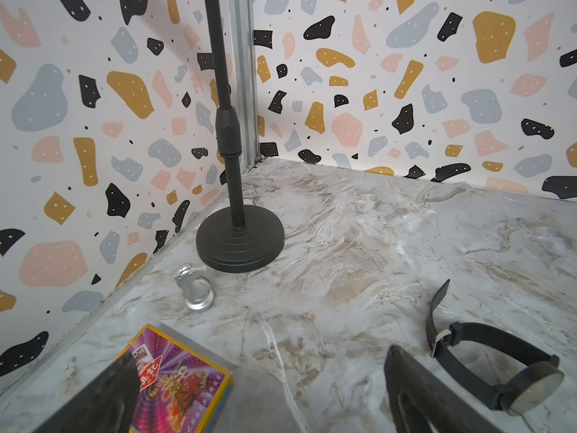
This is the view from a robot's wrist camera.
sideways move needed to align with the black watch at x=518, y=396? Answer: Roughly 16.6 centimetres right for the black watch at x=518, y=396.
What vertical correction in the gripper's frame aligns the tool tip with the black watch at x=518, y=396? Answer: The gripper's vertical error to the black watch at x=518, y=396, expressed in its own frame, is 7.1 centimetres down.
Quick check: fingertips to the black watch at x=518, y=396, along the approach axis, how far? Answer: Around 2.9 centimetres to go.
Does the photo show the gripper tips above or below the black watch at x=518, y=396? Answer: The gripper tips appear above the black watch at x=518, y=396 in the photo.
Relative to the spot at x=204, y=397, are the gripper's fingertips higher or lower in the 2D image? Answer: In the 2D image, the gripper's fingertips appear higher than the spot at x=204, y=397.
